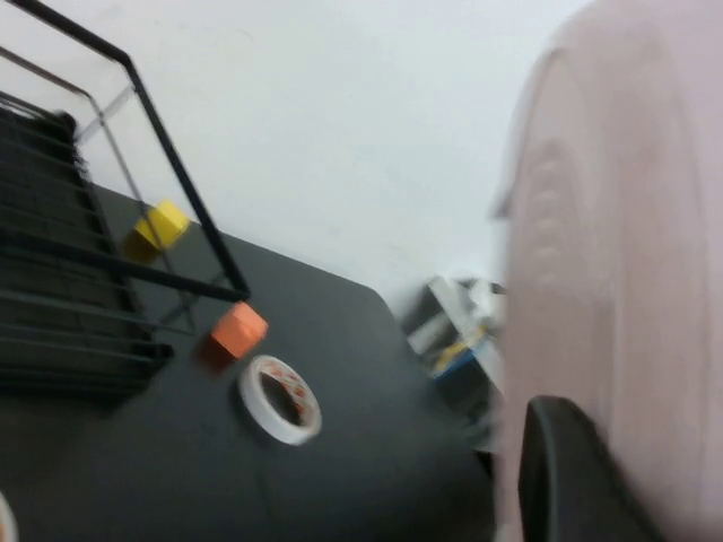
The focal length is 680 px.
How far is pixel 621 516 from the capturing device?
76 mm

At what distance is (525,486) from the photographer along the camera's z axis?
0.362 ft

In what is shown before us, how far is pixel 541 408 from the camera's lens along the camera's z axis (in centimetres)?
10.7
